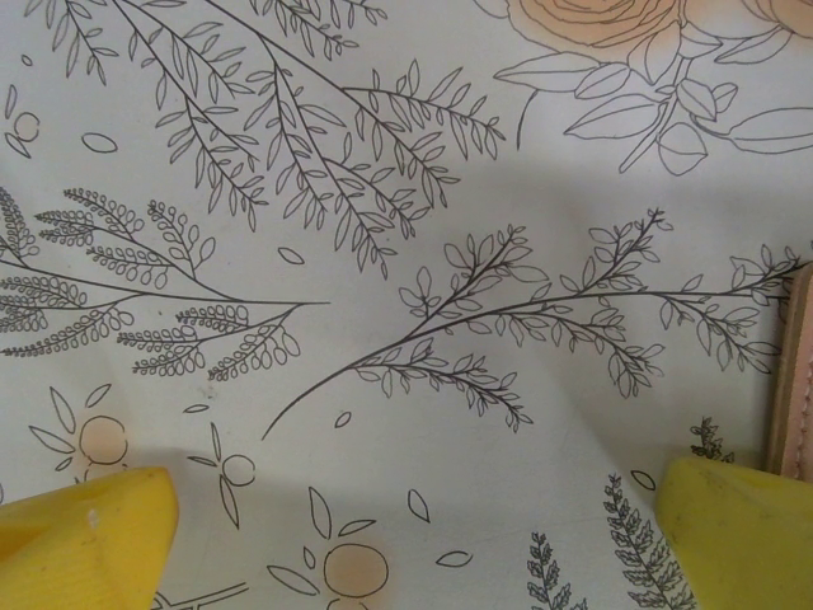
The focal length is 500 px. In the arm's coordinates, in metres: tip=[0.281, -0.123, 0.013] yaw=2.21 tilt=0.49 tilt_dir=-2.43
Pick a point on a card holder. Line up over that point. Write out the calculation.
Card holder: pixel (788, 381)
Going straight down, the gripper lands at: (420, 483)
Gap right in the picture ≈ 0.068 m
Gap up in the picture ≈ 0.019 m
Picture right, in the arm's axes = (cos(yaw), sin(yaw)) = (cos(2.21), sin(2.21)) = (-0.597, 0.803)
Picture up, in the arm's axes = (-sin(yaw), cos(yaw)) = (-0.803, -0.597)
Move = gap right × picture right + gap up × picture up = 0.068 × (-0.597, 0.803) + 0.019 × (-0.803, -0.597) = (-0.056, 0.043) m
New position = tip + move = (0.281, -0.123) + (-0.056, 0.043) = (0.225, -0.080) m
Distance to move = √((-0.056)² + 0.043²) = 0.071 m
Lined up before the move (within 0.02 m)? 0.071 ≥ 0.02, so no
